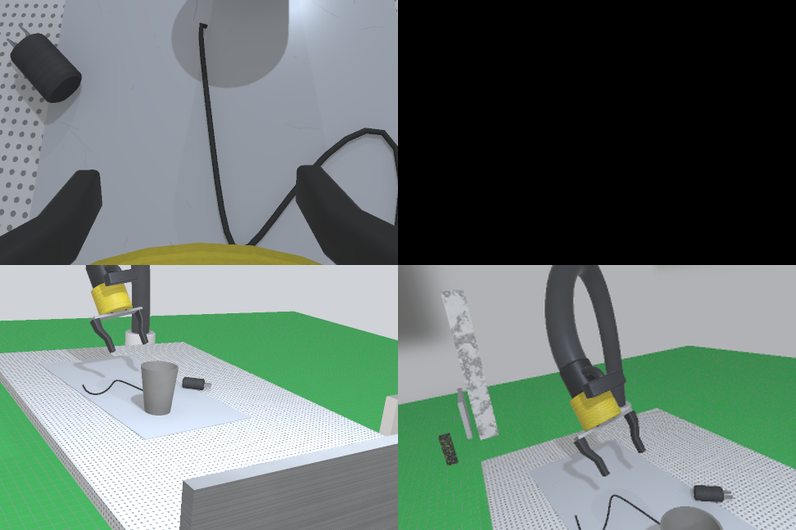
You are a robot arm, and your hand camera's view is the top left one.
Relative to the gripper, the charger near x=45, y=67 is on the left.
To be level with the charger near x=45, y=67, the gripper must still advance 0.106 m.
